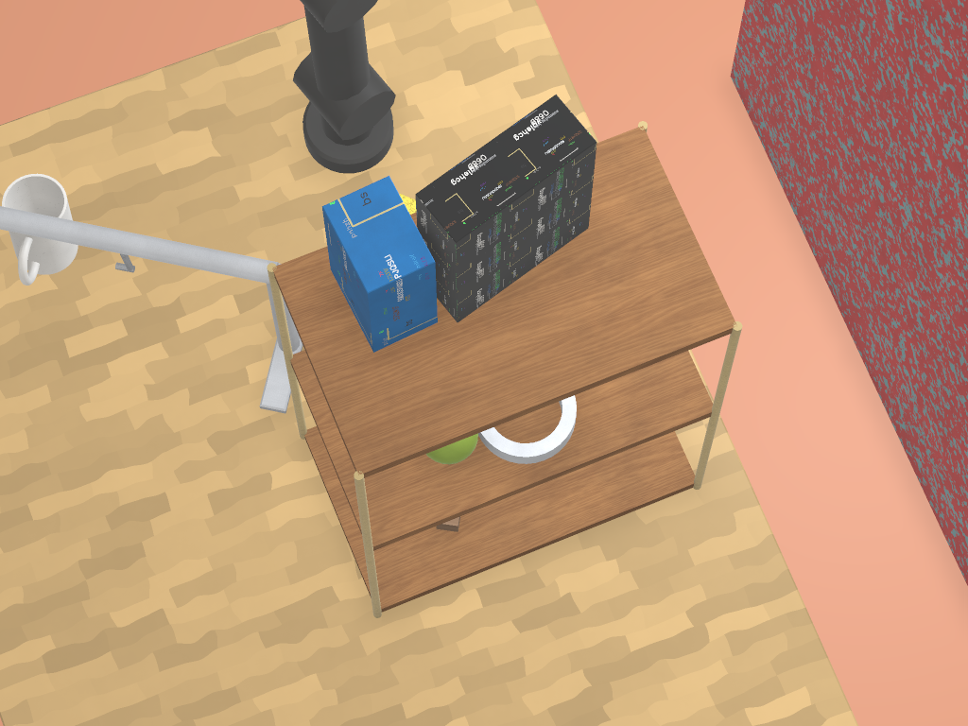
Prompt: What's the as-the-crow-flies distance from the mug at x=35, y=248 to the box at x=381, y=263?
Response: 2.3 feet.

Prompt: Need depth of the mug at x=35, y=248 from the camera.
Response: 10.2 feet.

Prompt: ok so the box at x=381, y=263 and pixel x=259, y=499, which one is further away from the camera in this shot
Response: Pixel x=259, y=499.

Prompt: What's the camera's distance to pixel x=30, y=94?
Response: 13.4 feet.

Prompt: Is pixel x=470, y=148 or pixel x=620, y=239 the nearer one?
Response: Pixel x=620, y=239.

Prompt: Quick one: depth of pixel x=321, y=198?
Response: 10.8 feet.

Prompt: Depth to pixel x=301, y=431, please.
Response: 10.4 feet.

